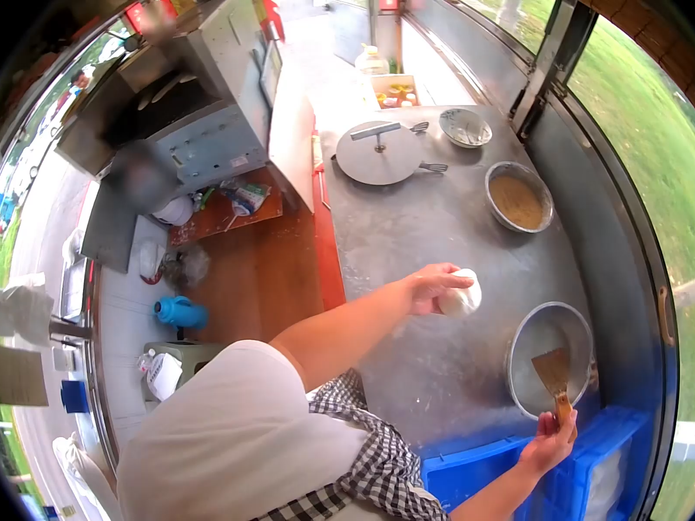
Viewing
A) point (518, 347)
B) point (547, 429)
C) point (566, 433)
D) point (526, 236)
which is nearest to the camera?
point (566, 433)

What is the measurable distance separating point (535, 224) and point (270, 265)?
1362 mm

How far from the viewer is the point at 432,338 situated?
580 millimetres

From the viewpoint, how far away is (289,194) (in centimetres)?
146.1

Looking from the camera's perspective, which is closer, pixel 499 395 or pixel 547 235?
pixel 499 395

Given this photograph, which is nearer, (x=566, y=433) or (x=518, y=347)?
(x=566, y=433)

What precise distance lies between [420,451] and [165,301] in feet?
4.504

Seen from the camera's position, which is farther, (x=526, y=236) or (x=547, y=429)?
(x=526, y=236)

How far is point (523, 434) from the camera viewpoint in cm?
47.2

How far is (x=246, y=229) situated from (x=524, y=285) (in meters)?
1.549

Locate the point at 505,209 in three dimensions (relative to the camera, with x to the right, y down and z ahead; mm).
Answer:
(446, -150, 655)

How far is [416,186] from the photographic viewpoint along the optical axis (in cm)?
71.0

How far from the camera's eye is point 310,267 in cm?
150.7

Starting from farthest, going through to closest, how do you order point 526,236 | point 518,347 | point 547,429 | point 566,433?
point 526,236, point 518,347, point 547,429, point 566,433

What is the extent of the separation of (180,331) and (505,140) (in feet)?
6.554

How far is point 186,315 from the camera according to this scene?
134.1 cm

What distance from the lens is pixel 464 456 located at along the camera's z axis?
17.84 inches

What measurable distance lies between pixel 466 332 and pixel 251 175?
1.385 metres

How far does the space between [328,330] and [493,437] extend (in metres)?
0.532

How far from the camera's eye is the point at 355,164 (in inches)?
28.40

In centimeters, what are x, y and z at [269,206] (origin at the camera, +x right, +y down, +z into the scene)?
(-43.3, -30.0, 142.7)

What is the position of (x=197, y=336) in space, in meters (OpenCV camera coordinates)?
(-0.995, 0.485, 1.518)

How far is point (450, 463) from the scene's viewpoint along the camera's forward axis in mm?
437
